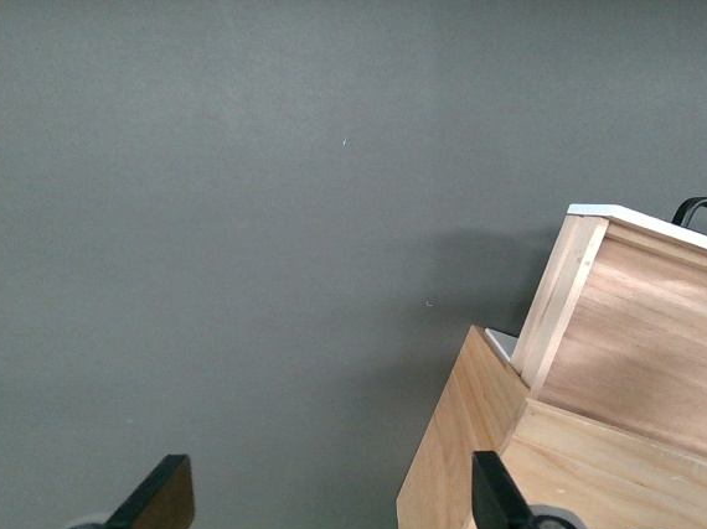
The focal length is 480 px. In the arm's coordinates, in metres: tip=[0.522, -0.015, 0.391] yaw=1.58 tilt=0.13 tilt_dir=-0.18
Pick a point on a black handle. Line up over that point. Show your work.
Black handle: at (690, 205)
Spot straight below the gripper: (364, 280)
Offset right in the picture ≈ 0.269 m
Offset up in the picture ≈ 0.086 m
Picture right, in the arm's axes = (cos(yaw), sin(yaw)) = (cos(1.58), sin(1.58)) = (-0.009, 1.000)
Picture up, in the arm's axes = (-sin(yaw), cos(yaw)) = (-1.000, -0.009)
Move = offset right × picture right + offset up × picture up = 0.269 × (-0.009, 1.000) + 0.086 × (-1.000, -0.009) = (-0.088, 0.268) m
Goal = tip + move = (0.522, -0.015) + (-0.088, 0.268) = (0.434, 0.253) m
Length of the move = √((-0.088)² + 0.268²) = 0.282 m
Lined up to begin with (within 0.02 m)? 0.282 ≥ 0.02, so no
